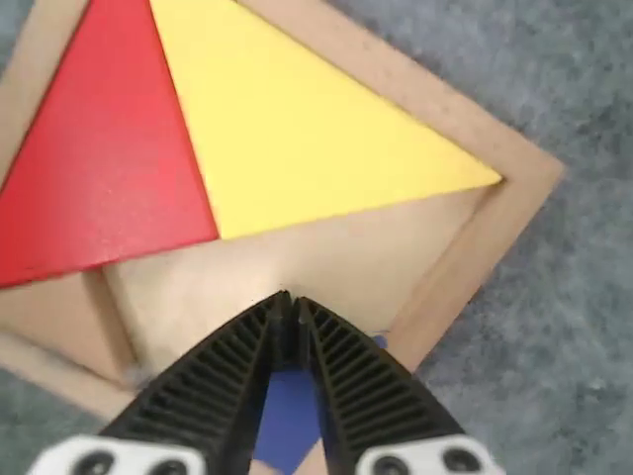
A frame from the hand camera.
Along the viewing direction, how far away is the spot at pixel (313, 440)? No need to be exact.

13 cm

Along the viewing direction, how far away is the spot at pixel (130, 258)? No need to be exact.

11 cm

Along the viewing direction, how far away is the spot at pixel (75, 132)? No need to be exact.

11 cm

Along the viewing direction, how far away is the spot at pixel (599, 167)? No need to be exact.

11 cm

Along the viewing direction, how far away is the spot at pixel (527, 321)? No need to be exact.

12 cm

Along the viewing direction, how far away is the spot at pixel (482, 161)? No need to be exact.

11 cm

